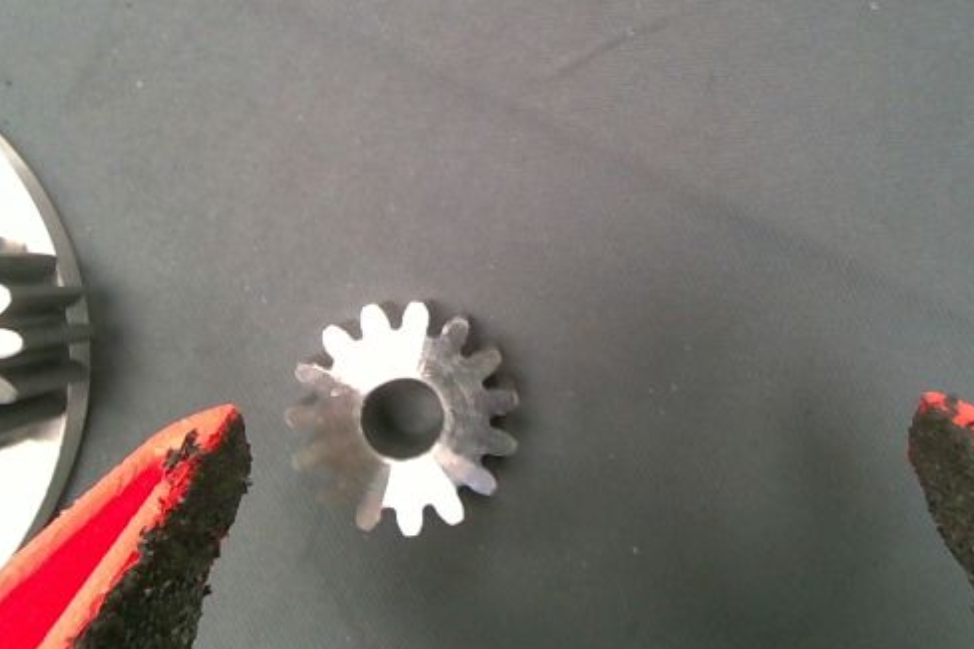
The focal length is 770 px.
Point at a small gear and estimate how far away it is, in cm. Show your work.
Location: (389, 353)
Opposite edges: (323, 337), (486, 495)
Span in the image = sqrt((486 - 323)^2 + (495 - 337)^2) = 227 px
Actual span: about 4.3 cm
Depth = focal length * actual span / span in the image = 770 * 4.3 / 227 = 14.6 cm
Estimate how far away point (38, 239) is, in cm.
15.1
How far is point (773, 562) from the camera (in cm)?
16.3
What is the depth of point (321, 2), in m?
0.163
